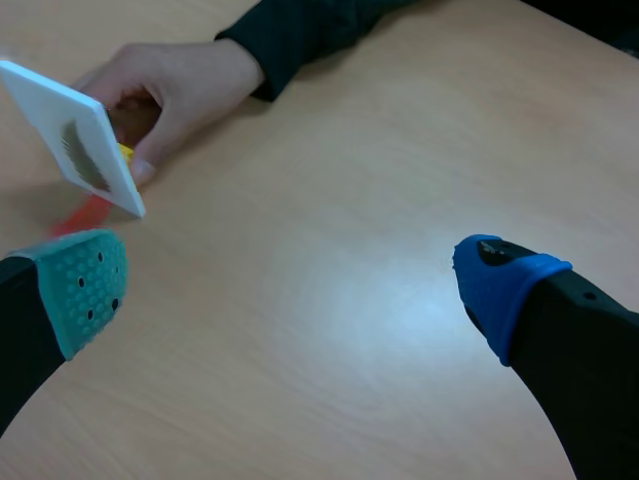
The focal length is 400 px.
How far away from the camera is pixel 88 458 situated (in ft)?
0.787

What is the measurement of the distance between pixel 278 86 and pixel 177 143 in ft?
0.347

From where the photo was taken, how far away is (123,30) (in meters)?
0.387

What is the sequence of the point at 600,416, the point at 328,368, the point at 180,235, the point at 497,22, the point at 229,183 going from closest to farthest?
the point at 600,416
the point at 328,368
the point at 180,235
the point at 229,183
the point at 497,22

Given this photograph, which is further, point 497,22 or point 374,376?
point 497,22

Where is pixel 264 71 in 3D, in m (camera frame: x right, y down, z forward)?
(-0.046, -0.141, 0.336)

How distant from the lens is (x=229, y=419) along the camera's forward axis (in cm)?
26.1

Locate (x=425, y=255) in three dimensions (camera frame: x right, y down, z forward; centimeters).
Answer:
(8.9, 1.3, 33.4)

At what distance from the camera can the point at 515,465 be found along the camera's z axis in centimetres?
27.6

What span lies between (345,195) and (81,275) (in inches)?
10.59

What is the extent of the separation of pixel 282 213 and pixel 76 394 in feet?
0.612

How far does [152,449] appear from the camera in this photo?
0.809 ft

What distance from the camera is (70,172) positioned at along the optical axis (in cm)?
29.4

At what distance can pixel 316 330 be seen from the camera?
0.966 ft

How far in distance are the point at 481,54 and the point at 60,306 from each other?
0.496m

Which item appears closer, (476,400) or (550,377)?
(550,377)

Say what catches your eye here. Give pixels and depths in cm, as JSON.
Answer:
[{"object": "card", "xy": [74, 139], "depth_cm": 24.8}]

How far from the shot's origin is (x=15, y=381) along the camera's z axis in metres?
0.079
